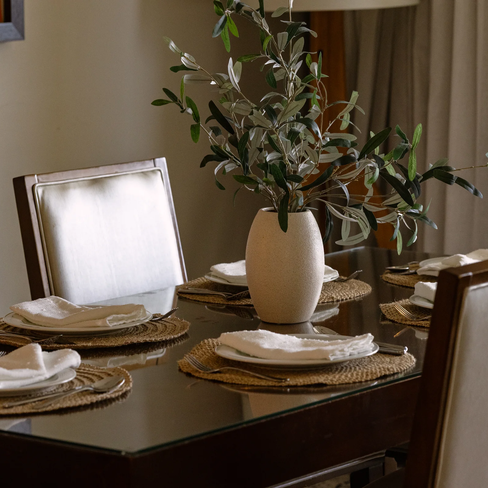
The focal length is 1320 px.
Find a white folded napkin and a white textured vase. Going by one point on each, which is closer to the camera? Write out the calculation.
White folded napkin: at (294, 344), depth ≈ 217.2 cm
White textured vase: at (285, 267), depth ≈ 240.7 cm
Compare the depths: 217.2 < 240.7
Closer to the camera: white folded napkin
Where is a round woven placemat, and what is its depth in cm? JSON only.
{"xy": [296, 376], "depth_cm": 208.3}
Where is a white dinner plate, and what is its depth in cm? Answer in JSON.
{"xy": [292, 363], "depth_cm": 208.8}
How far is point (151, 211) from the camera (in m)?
3.080
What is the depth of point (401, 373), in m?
2.105
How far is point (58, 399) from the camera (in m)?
1.980
